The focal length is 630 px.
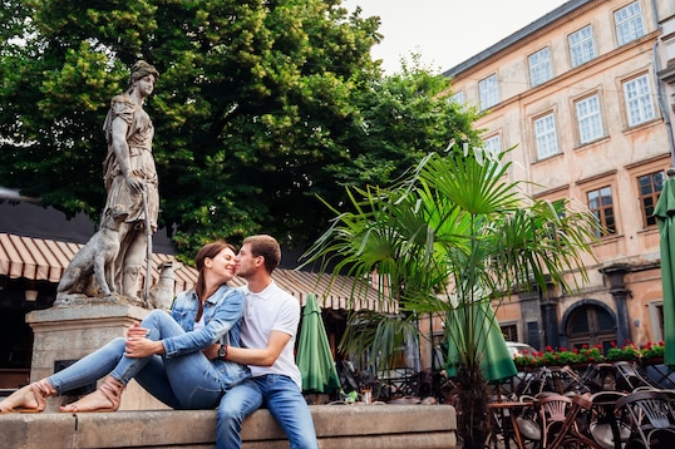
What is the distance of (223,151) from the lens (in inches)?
508

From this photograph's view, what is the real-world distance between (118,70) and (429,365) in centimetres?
2025

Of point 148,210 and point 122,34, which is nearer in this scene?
point 148,210

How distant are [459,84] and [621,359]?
1916cm

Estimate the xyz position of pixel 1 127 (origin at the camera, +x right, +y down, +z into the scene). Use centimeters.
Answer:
(-666, -193, 1251)

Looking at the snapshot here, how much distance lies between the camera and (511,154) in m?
26.3

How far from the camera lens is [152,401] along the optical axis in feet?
24.1

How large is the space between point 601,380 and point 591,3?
18.0 meters

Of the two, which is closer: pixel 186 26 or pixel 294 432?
pixel 294 432

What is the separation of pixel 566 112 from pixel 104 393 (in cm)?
2462

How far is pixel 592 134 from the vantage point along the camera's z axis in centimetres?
2396

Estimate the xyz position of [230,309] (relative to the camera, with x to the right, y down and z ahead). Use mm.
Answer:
(-559, 441, 3294)

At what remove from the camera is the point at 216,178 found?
12654 millimetres

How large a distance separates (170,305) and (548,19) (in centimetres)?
2171

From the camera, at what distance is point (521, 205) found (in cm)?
548

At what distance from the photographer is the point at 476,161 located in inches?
194

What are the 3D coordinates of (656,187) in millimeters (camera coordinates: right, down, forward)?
(10783, -1249, 21479)

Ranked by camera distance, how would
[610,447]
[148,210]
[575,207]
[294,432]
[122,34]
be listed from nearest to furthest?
[294,432], [610,447], [148,210], [122,34], [575,207]

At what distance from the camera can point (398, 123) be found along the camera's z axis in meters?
14.2

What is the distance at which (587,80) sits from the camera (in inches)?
955

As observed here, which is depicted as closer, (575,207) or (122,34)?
(122,34)

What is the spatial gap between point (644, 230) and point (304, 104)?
14.2m

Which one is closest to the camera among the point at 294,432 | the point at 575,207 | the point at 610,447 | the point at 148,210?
the point at 294,432
